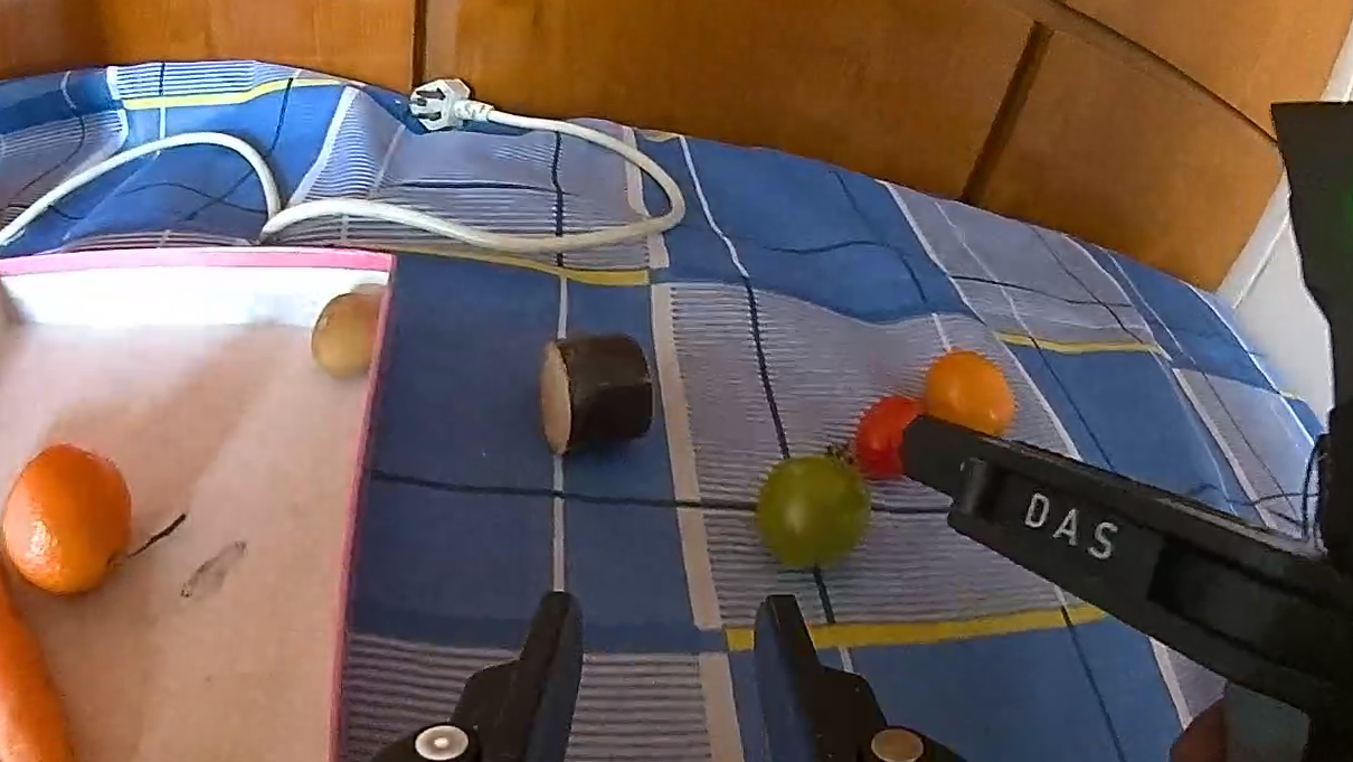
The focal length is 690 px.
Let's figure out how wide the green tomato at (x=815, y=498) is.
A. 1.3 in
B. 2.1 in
A
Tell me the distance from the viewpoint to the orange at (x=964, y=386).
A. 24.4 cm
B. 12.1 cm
A
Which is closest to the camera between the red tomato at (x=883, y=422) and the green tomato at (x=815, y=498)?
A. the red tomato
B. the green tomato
B
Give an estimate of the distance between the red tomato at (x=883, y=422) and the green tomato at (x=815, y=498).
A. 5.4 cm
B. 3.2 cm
A
